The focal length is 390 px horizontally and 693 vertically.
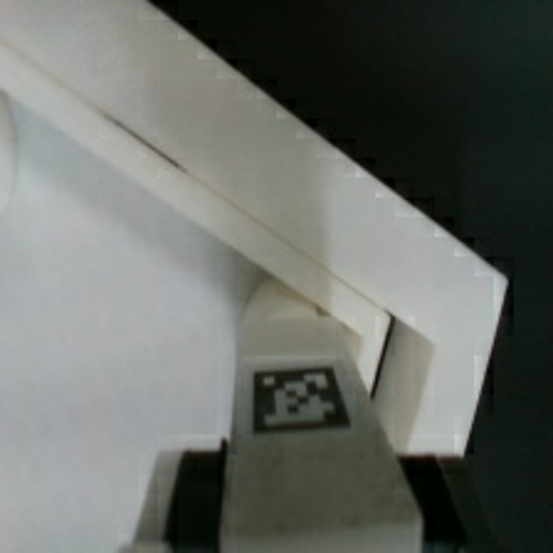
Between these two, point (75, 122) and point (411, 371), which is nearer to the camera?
point (75, 122)

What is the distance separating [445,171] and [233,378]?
9.5 cm

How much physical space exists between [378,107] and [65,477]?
0.144 meters

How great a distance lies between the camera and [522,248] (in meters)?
0.162

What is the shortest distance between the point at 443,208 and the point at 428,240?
33 mm

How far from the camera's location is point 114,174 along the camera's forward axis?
0.140 metres

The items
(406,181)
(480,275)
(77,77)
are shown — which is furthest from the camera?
(406,181)

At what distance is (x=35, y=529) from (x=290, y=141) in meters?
0.130

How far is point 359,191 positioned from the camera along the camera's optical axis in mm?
123

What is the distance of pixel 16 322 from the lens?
142 mm

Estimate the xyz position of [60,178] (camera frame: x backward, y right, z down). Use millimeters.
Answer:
(-138, -77, -18)

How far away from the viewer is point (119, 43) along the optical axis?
110 millimetres

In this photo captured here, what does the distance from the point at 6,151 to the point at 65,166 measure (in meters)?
0.018

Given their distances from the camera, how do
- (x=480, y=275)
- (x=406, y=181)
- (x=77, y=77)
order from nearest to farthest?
(x=77, y=77) < (x=480, y=275) < (x=406, y=181)

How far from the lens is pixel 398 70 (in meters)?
0.147

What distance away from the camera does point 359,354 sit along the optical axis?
0.130m

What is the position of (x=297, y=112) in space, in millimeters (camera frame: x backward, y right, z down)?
(-145, 6, -33)

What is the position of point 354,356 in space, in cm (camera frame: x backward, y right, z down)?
(-13.0, 2.5, 1.6)

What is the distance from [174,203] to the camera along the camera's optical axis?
0.117 meters

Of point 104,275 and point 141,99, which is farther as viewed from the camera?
point 104,275

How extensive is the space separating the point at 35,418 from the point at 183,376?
55 millimetres

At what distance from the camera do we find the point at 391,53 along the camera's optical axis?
146mm

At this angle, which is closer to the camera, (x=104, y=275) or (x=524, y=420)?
(x=104, y=275)
